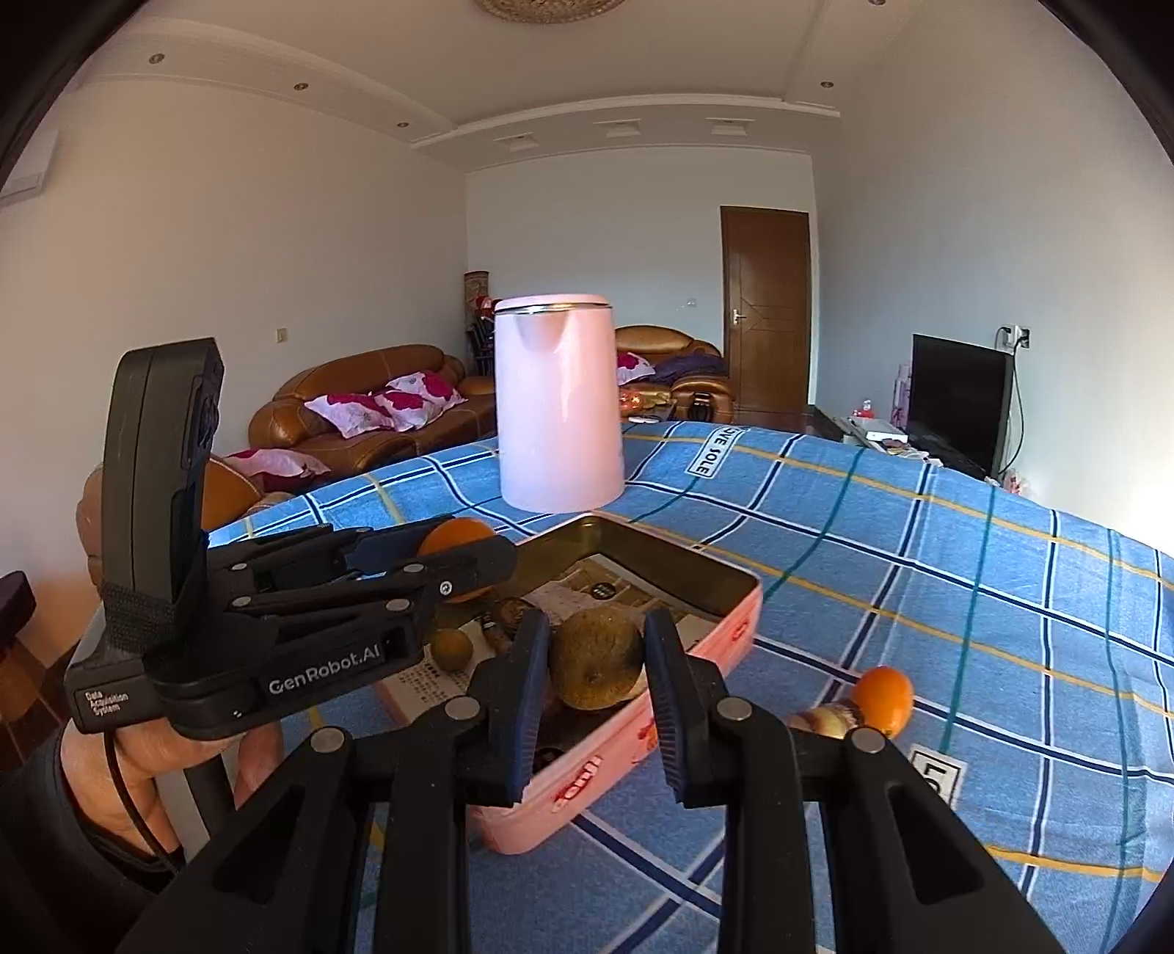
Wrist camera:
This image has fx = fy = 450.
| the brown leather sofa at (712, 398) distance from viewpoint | 325.3 cm. |
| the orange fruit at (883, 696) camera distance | 17.6 cm. |
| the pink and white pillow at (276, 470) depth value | 124.2 cm. |
